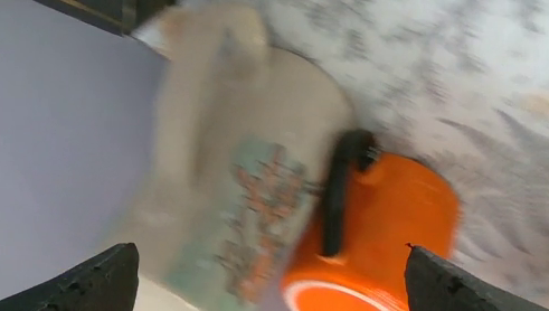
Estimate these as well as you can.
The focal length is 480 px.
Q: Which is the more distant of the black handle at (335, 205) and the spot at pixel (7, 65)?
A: The spot at pixel (7, 65).
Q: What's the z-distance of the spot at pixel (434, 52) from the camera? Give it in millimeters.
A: 221 mm.
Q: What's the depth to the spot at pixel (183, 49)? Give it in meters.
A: 0.200 m.
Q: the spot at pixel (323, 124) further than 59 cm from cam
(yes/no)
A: No.
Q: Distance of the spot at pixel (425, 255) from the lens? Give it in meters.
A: 0.129 m.
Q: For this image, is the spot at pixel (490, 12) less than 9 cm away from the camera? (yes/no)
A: No.
